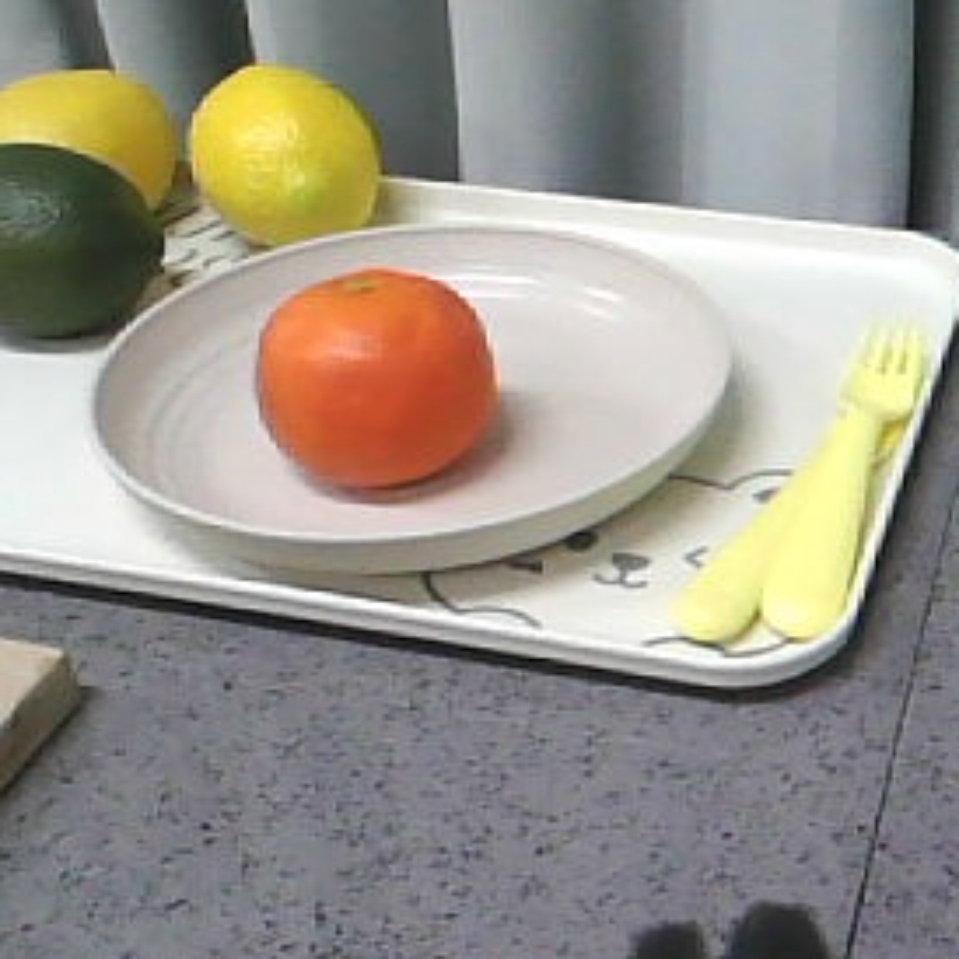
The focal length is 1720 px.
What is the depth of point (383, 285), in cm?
50.9
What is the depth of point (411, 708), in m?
0.449
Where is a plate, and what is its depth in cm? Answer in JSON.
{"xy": [610, 351], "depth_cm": 58.9}
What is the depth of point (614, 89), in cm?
70.4
